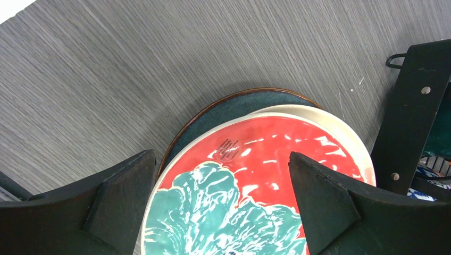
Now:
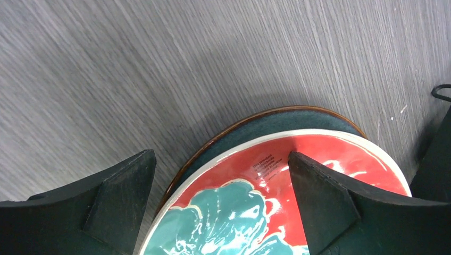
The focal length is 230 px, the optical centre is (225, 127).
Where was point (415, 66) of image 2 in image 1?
[364, 42]
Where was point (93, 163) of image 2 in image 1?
[107, 151]
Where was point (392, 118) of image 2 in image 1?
[352, 90]
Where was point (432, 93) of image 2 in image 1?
[386, 64]
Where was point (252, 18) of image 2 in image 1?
[211, 26]
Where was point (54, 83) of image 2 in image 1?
[73, 95]
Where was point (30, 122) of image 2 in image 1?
[60, 125]
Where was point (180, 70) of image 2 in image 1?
[161, 74]
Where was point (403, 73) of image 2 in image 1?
[355, 50]
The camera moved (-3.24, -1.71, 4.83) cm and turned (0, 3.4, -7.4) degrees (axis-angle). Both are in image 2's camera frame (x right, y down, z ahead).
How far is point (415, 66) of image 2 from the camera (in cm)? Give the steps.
In image 1: (364, 42)
Lens distortion: small
Without the rotation = (364, 42) rotated by (0, -3.4, 7.4) degrees = (355, 62)
Disparity in x = 355 - 415 = -60 px
Pixels from centre = 355 - 225 = 130 px
Depth = (focal length · move right - pixels from centre · move ahead) / disparity = (230 · (-3.24) - 130 · 4.83) / (-60) = (-745.2 - 627.9) / (-60) = -1373.1 / (-60) = 22.9 cm
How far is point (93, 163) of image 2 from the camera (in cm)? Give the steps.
In image 1: (107, 151)
Lens distortion: small
Without the rotation = (107, 151) rotated by (0, -3.4, 7.4) degrees = (87, 135)
Disparity in y = 135 - 163 = -28 px
Pixels from centre = 135 - 127 = 8 px
Depth = (focal length · move down - pixels from centre · move ahead) / disparity = (230 · (-1.71) - 8 · 4.83) / (-28) = (-393.3 - 38.64) / (-28) = -431.94 / (-28) = 15.4 cm
